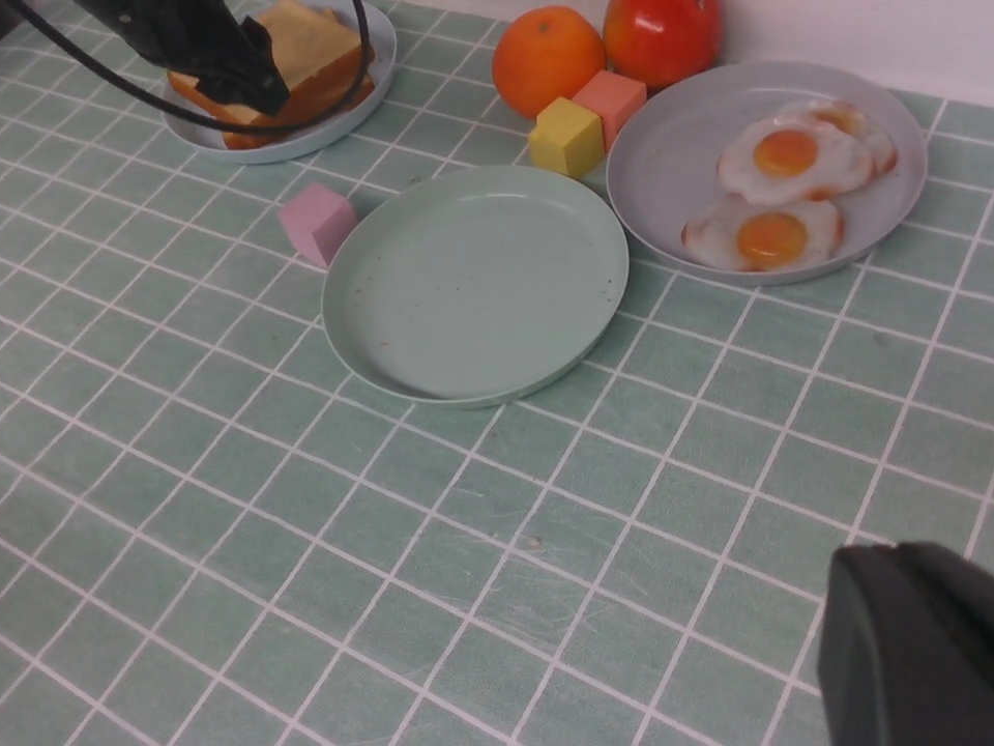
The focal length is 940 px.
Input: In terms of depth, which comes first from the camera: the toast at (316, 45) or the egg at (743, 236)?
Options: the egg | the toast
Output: the egg
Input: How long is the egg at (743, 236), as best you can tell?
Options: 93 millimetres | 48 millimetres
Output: 93 millimetres
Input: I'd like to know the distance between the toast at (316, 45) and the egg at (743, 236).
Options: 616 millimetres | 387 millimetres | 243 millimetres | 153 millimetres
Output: 387 millimetres
